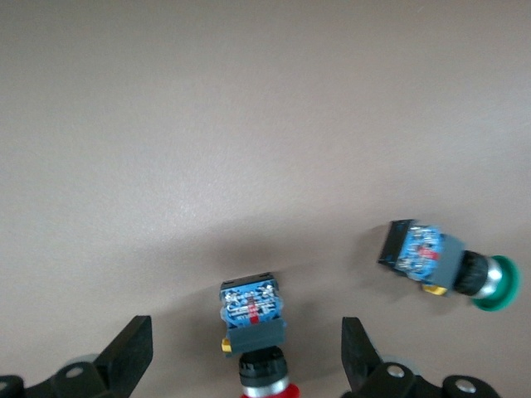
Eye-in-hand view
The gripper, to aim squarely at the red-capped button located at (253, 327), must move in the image down.
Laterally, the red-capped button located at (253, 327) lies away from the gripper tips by 0.2 centimetres right.
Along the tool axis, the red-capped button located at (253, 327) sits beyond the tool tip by 2.2 centimetres.
